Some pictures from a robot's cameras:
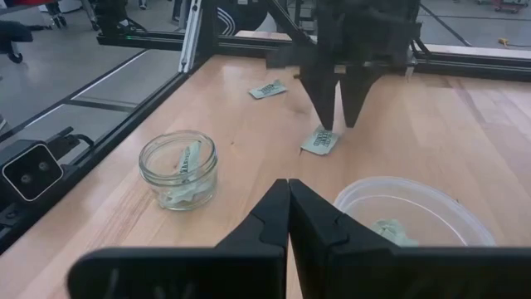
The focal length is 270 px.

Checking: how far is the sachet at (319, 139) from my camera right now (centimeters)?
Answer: 34.7 centimetres
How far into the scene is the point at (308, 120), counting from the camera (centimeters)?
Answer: 38.5 centimetres
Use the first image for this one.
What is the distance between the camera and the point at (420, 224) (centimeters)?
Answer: 21.6 centimetres
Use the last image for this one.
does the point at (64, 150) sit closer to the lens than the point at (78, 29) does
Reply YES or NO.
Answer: YES
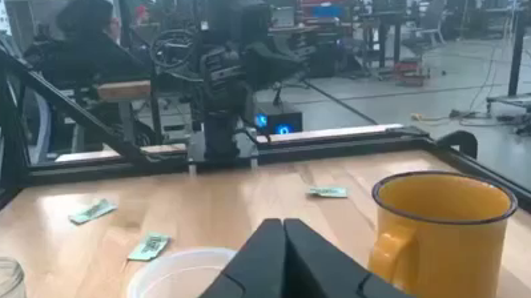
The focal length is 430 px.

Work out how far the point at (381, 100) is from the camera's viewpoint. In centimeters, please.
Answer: 464.7 centimetres
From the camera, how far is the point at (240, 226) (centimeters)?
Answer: 53.5 centimetres
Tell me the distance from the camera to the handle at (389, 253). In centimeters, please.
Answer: 32.2 centimetres
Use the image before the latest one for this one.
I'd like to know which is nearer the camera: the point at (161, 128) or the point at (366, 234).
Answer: the point at (366, 234)
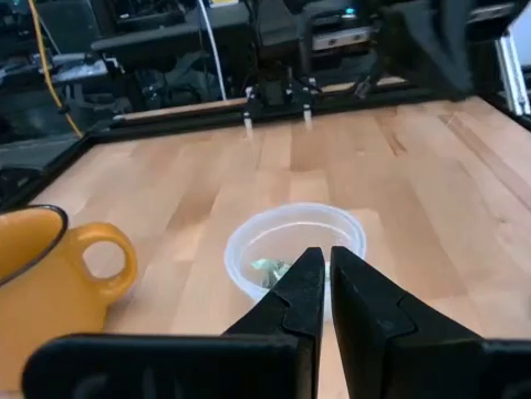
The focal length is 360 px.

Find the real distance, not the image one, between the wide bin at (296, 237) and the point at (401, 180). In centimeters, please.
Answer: 18.2 centimetres
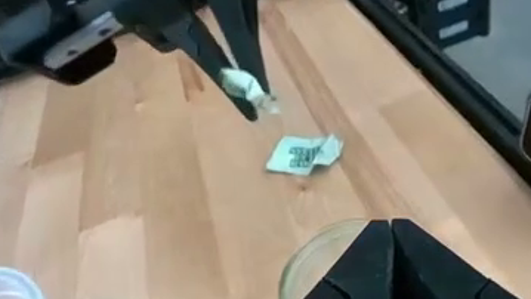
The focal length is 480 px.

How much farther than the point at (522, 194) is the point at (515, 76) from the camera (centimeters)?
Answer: 145.2 centimetres
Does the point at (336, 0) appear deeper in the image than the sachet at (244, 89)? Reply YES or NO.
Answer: YES
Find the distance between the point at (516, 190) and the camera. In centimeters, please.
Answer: 27.7 centimetres
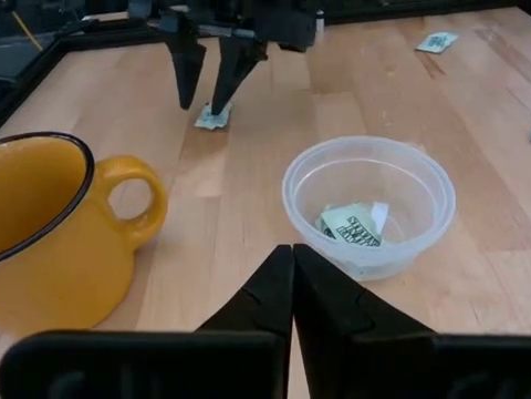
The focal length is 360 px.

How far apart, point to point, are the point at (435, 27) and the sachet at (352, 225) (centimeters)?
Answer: 42.2 centimetres
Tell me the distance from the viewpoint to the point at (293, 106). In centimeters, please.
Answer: 41.2 centimetres
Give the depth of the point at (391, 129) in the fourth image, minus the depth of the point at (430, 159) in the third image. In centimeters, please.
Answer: -10.8 centimetres
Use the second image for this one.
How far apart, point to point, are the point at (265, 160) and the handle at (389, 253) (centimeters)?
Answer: 45.5 centimetres
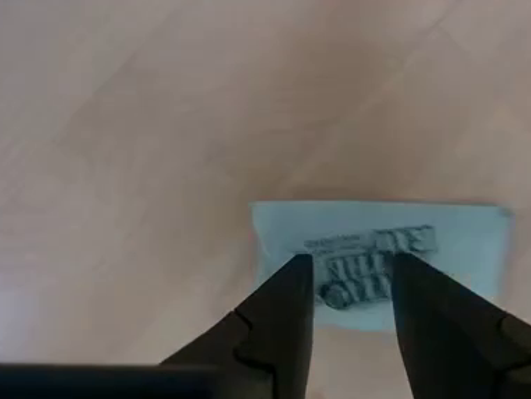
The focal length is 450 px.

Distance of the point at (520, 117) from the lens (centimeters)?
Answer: 12.2 centimetres
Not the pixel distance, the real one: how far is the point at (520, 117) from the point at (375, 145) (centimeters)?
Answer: 4.2 centimetres
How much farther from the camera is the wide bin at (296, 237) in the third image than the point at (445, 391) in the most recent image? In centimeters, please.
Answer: 24.8 centimetres
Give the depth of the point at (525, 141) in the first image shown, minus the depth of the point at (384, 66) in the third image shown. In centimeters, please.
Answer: 5.7 centimetres
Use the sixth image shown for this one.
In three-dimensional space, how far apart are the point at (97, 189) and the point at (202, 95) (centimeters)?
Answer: 3.7 centimetres
